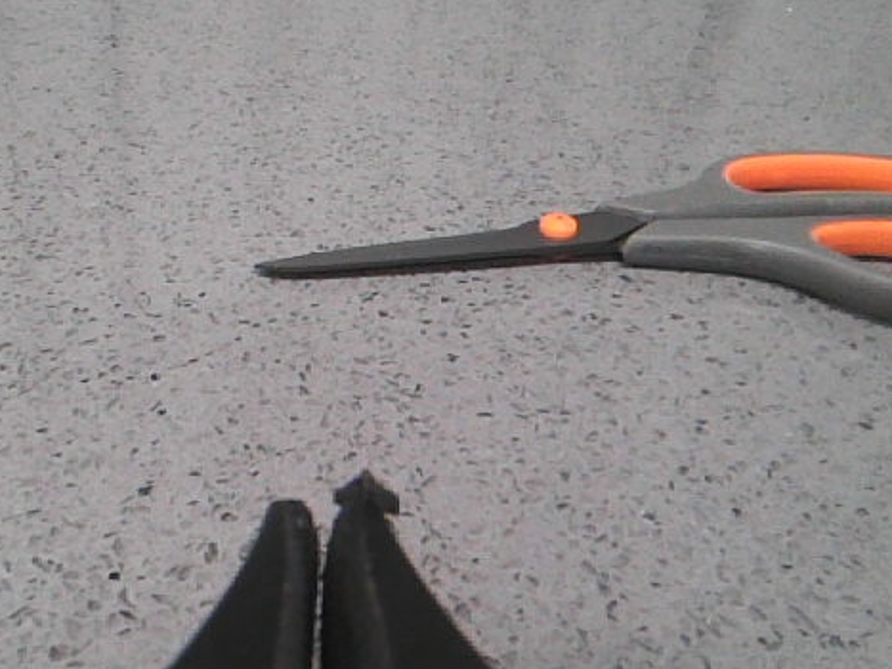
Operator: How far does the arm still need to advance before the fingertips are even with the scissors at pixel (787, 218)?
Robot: Approx. 0.148 m
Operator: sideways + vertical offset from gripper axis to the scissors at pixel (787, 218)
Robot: Right by 0.127 m; up by 0.003 m
